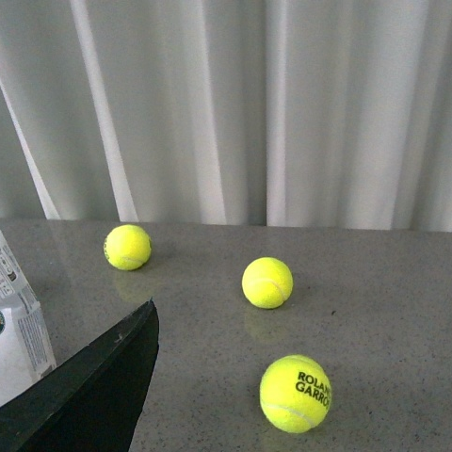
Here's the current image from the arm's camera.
Input: What's the horizontal offset of the can from the tool tip in this view? Tell me briefly.
Output: Around 23.0 centimeters to the left.
Input: Measured only along the gripper's pointing direction, how far away from the fingertips is the can? Tell me briefly.
Output: Close to 14.1 centimeters.
Input: Is the can higher or lower than the gripper's aim point in the wrist camera, and by what distance? Tell me briefly.
Output: 18.0 centimeters down in the tool frame.
